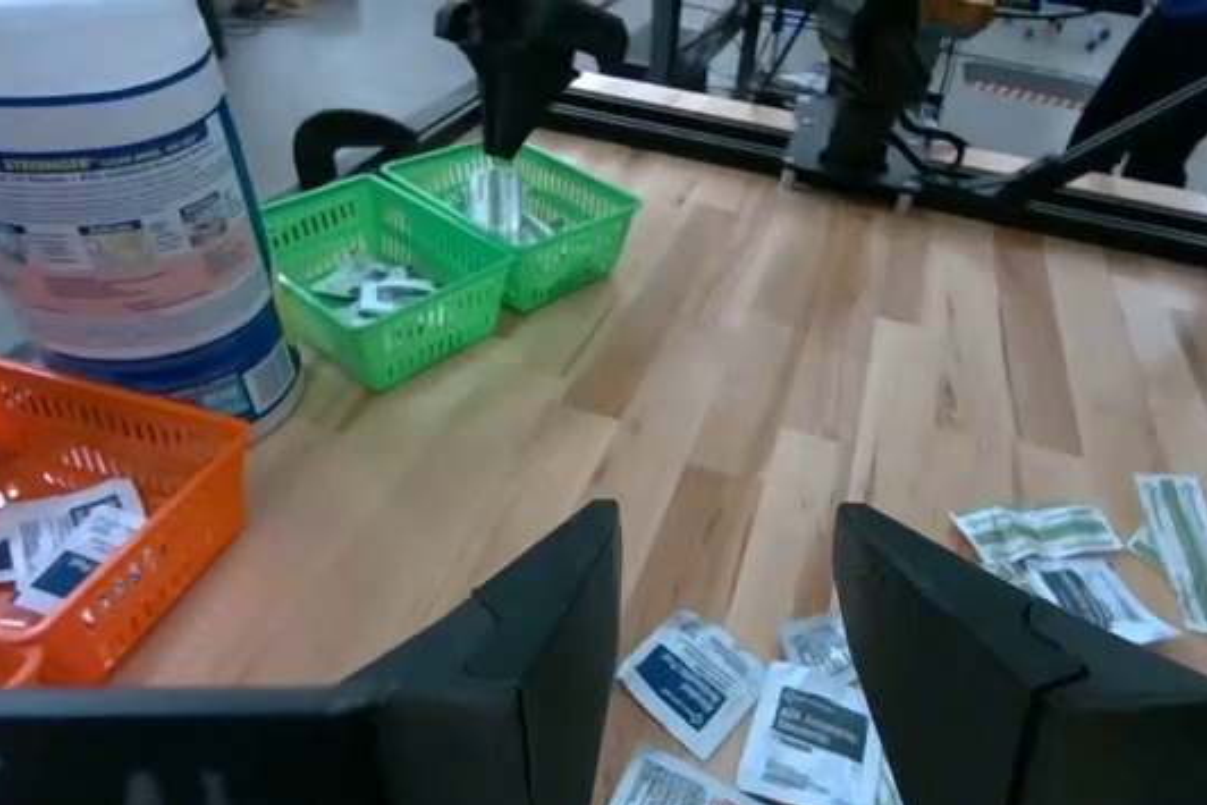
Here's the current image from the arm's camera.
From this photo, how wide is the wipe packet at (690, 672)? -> Just about 0.049 m.
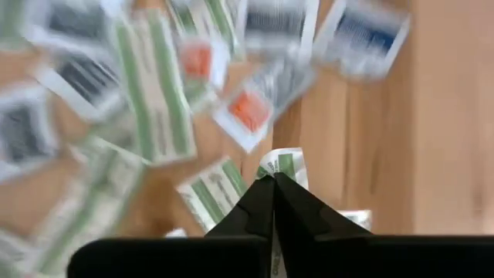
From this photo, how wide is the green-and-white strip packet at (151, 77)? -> Just about 0.034 m.
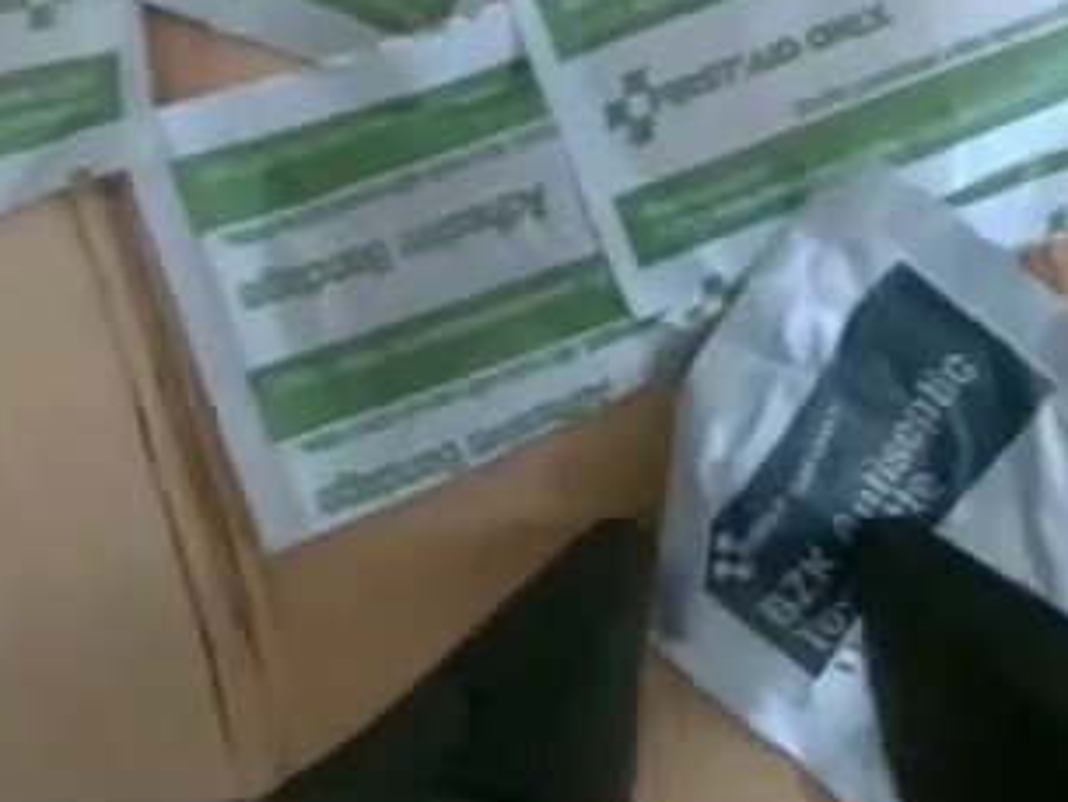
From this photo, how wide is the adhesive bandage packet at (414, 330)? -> Just about 0.037 m.
